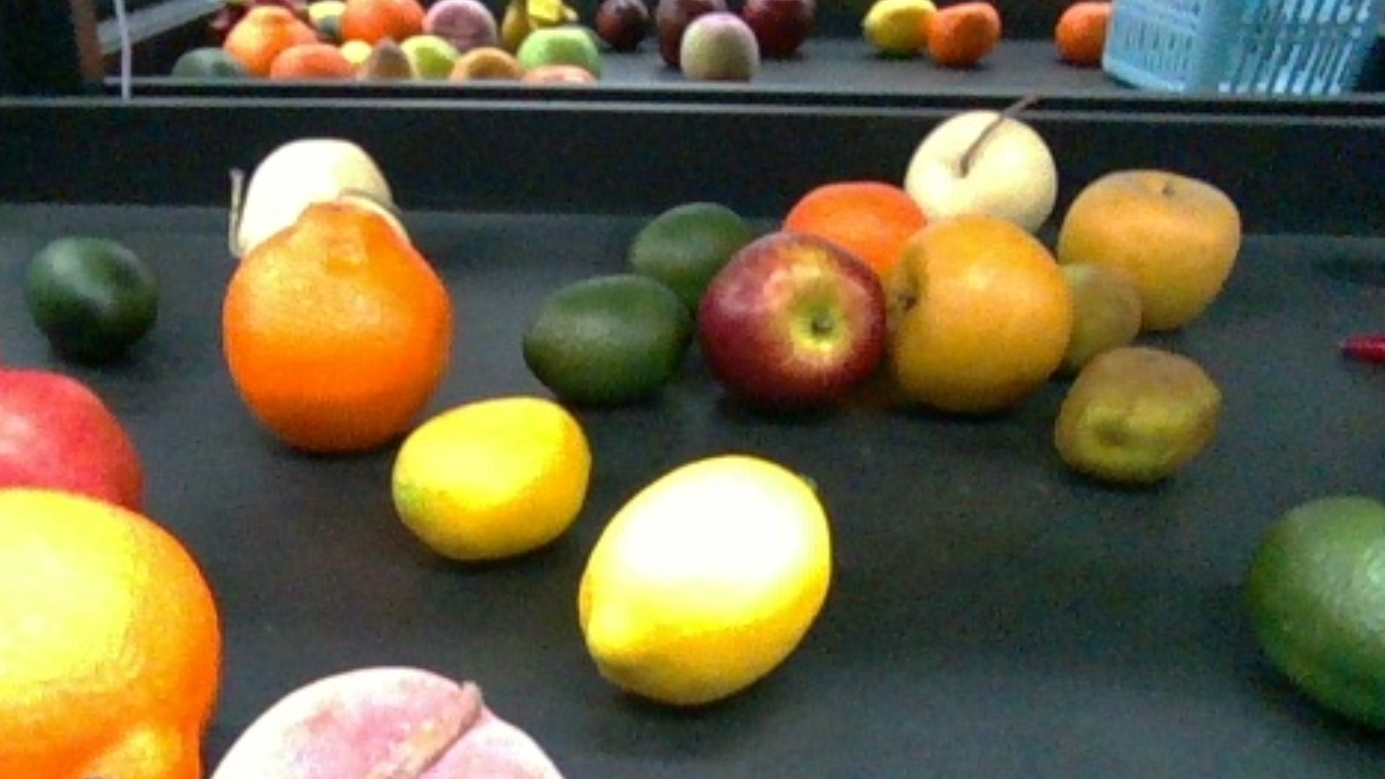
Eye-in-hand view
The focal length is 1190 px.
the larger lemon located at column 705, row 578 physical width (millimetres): 93
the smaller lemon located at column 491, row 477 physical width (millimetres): 77
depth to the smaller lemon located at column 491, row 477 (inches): 16.8
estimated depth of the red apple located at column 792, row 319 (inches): 20.9
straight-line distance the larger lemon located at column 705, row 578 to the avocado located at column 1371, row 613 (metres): 0.199
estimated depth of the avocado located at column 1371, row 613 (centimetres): 34.9
